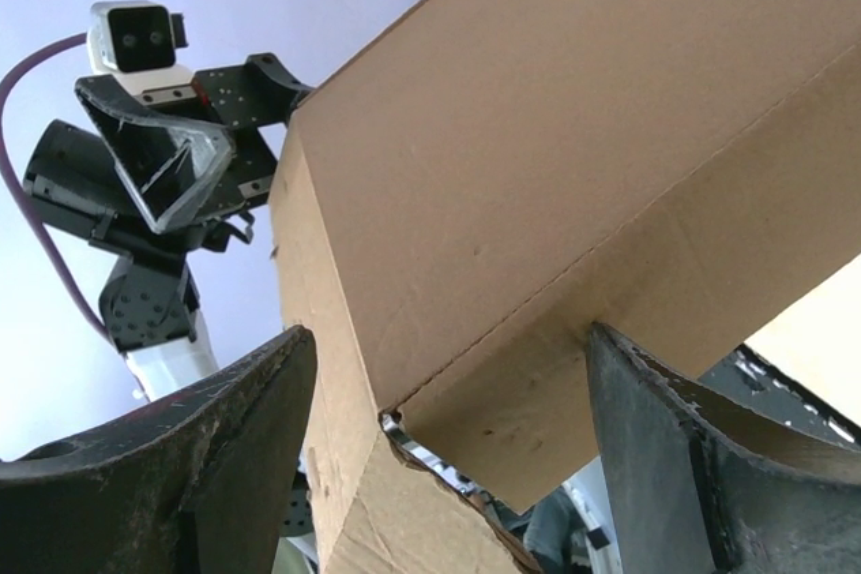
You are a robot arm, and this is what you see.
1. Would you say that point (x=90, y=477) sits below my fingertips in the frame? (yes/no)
Yes.
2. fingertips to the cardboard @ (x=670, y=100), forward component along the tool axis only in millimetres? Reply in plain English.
Still 50 mm.
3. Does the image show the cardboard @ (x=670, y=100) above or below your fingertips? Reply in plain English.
In the image, the cardboard @ (x=670, y=100) is above the fingertips.
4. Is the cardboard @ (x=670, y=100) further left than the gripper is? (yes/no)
No
